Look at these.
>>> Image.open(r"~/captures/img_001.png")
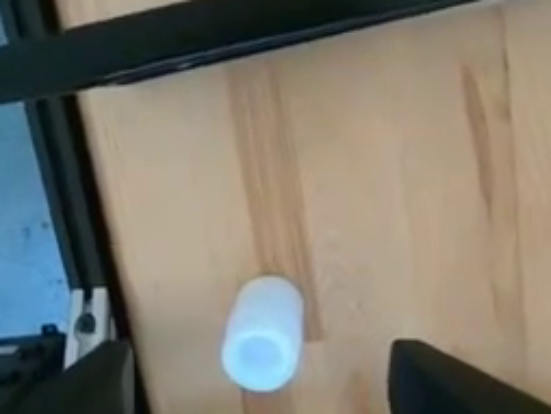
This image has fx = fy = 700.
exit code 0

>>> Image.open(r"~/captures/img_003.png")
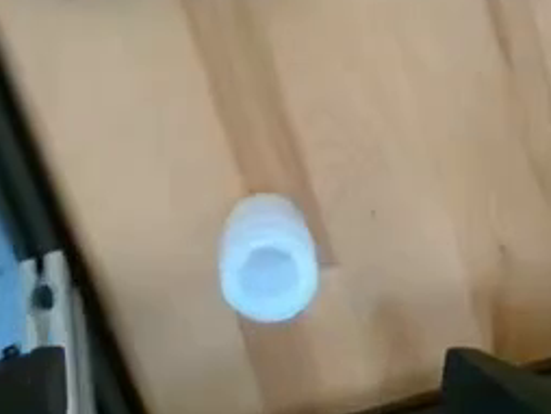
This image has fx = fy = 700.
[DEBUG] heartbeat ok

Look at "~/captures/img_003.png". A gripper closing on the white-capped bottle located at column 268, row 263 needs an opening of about 3 cm.
